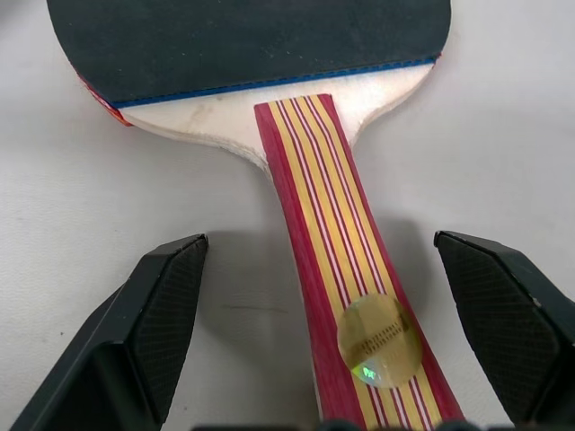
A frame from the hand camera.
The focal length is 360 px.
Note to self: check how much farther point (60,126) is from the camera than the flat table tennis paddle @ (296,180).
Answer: 1.0 in
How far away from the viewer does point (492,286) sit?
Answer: 3.0 in
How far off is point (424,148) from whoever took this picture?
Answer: 5.3 in
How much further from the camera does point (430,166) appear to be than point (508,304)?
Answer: 2.4 in
